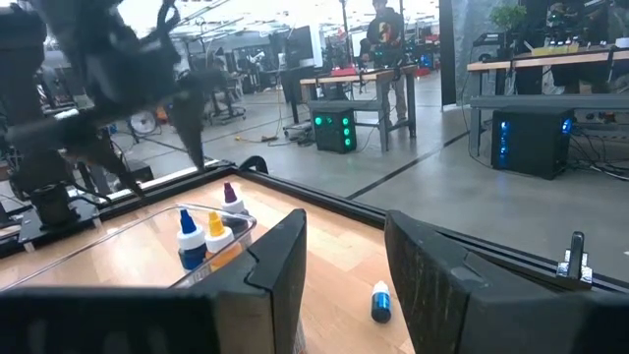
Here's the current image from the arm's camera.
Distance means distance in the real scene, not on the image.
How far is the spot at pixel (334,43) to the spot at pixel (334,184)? About 1.960 meters
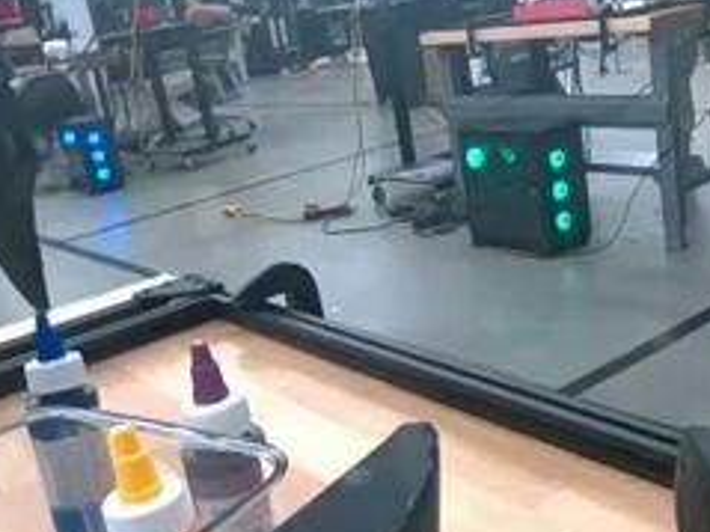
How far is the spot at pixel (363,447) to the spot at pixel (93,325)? About 0.362 meters
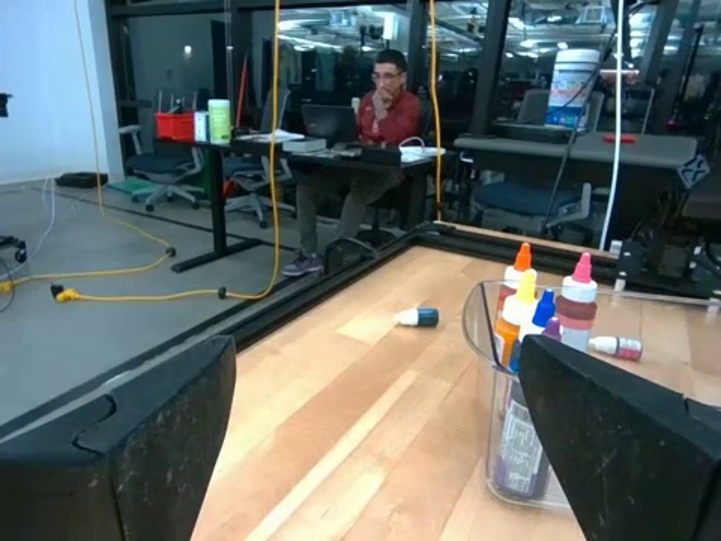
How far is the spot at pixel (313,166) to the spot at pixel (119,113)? About 3.217 meters
